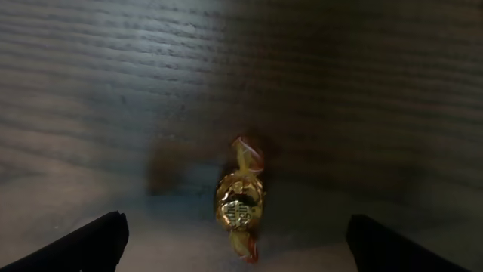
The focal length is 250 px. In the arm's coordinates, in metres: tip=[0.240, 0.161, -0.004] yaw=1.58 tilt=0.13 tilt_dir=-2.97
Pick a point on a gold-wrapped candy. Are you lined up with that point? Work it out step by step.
Gold-wrapped candy: at (240, 199)
Going straight down, the gripper lands at: (240, 214)
Error right in the picture: about 0.000 m
Error up in the picture: about 0.008 m
Picture right, in the arm's axes = (cos(yaw), sin(yaw)) = (cos(1.58), sin(1.58)) = (-0.009, 1.000)
Picture up, in the arm's axes = (-sin(yaw), cos(yaw)) = (-1.000, -0.009)
Move = error right * picture right + error up * picture up = 0.000 * (-0.009, 1.000) + 0.008 * (-1.000, -0.009) = (-0.008, 0.000) m
Target = tip + move = (0.240, 0.161) + (-0.008, 0.000) = (0.232, 0.161) m
Distance to move = sqrt((-0.008)^2 + 0.000^2) = 0.008 m
Lined up (within 0.02 m)? 0.008 < 0.02, so yes
